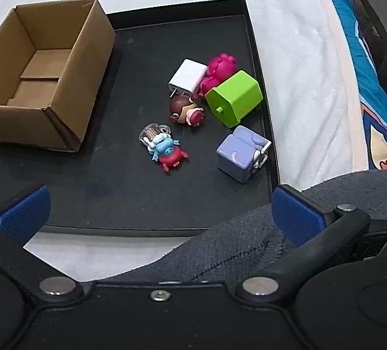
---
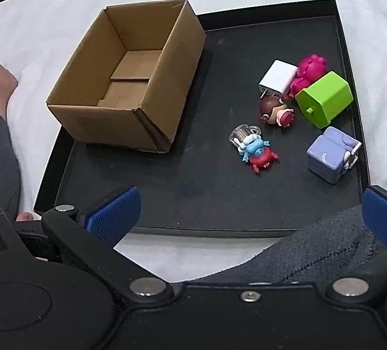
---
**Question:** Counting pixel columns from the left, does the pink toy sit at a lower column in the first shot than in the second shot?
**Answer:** yes

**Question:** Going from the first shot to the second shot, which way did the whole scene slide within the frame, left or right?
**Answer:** right

